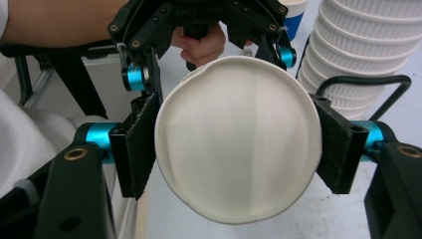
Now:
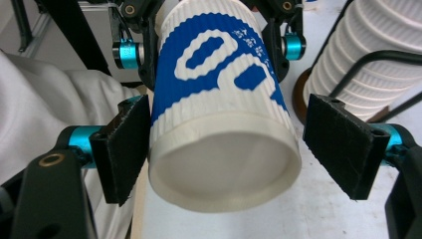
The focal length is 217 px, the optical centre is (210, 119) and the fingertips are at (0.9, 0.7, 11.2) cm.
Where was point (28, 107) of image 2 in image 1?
[36, 148]
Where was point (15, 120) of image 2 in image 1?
[24, 162]
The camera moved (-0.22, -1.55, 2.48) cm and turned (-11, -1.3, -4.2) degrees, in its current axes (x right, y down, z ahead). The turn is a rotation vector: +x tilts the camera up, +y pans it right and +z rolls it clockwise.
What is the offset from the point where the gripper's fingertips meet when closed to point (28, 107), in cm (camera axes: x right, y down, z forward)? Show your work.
In image 1: (36, 148)
Lens distortion: small
Without the rotation = (36, 148) rotated by (11, 1.3, 4.2) degrees = (44, 94)
Parallax in x = 44 − 28 = 16 px
Pixels from centre = 44 − 210 = -166 px
Depth = (focal length × move right − pixels from centre × move ahead) / parallax = (217 × (-0.22) − (-166) × 2.48) / 16 = (-47.74 − (-411.68)) / 16 = 363.94 / 16 = 22.7 cm
Right of the camera ≈ -19.3 cm
Down from the camera ≈ -1.3 cm
From the fingertips = (right, down, depth) − fingertips = (-19.3, -1.3, 22.7) − (0.9, 0.7, 11.2) = (-20.2, -2.0, 11.5) cm
If I closed now, would that point be between the fingertips? no
